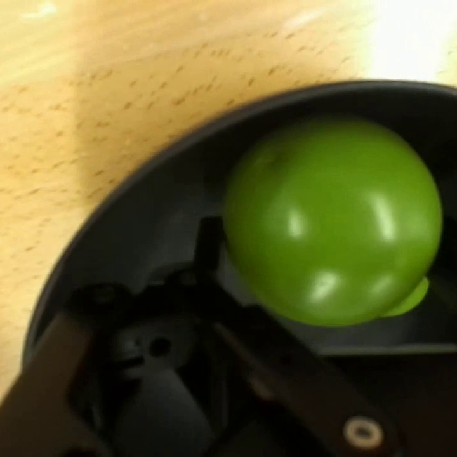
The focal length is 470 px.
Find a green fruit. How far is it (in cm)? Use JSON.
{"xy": [337, 209], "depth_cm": 12.6}
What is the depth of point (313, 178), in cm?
12.6
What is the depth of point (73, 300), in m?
0.108
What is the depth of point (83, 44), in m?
0.143
